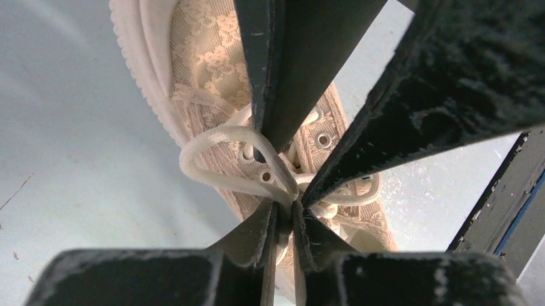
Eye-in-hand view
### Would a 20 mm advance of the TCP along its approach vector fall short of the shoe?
Yes.

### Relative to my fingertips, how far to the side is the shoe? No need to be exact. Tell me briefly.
Estimate: 46 mm left.

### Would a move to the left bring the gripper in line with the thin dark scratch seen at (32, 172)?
Yes.

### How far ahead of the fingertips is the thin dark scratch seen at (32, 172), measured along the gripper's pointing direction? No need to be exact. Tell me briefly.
Roughly 13 mm ahead of the tips.

